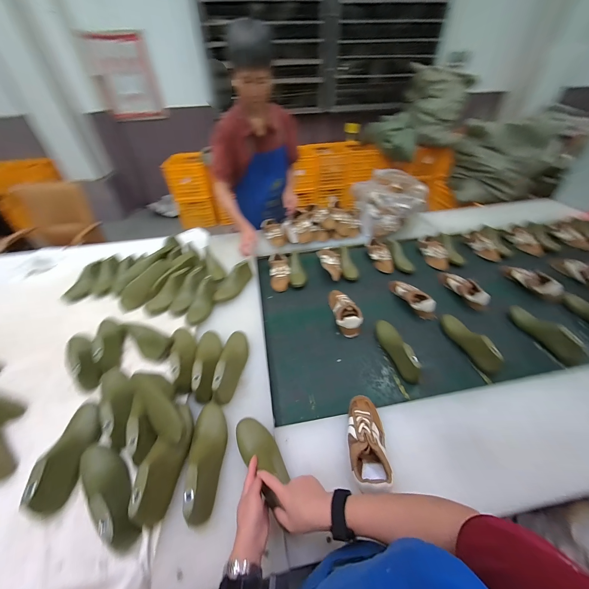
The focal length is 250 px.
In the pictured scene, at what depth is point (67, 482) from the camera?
0.543 meters

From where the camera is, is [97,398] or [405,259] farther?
[405,259]

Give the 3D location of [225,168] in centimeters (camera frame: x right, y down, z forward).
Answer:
(-32.9, -59.4, 118.7)

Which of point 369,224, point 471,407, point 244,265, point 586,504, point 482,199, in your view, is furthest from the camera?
point 482,199

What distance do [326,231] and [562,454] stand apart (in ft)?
3.880

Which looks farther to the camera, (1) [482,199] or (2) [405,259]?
(1) [482,199]

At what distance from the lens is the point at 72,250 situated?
1.322 metres

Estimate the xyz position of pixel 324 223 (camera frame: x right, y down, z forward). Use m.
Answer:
(0.157, -0.376, 1.321)

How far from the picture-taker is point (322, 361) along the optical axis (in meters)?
0.836

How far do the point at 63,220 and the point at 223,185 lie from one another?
5.198ft

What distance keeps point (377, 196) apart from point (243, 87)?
756 millimetres

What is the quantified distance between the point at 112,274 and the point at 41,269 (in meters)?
0.443

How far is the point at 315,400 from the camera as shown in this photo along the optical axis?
0.740 m

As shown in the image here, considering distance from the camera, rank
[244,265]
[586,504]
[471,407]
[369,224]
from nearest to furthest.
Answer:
[586,504], [471,407], [244,265], [369,224]

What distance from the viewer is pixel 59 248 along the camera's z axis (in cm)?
128.2

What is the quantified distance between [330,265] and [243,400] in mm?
700

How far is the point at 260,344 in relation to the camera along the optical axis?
0.834m

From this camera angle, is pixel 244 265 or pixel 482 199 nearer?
pixel 244 265

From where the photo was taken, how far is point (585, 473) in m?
0.699

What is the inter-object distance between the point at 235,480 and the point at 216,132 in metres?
1.270

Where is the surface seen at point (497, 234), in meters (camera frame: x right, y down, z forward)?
(1.134, -0.333, 1.398)

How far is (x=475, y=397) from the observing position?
0.751 meters

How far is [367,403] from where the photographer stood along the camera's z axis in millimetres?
644
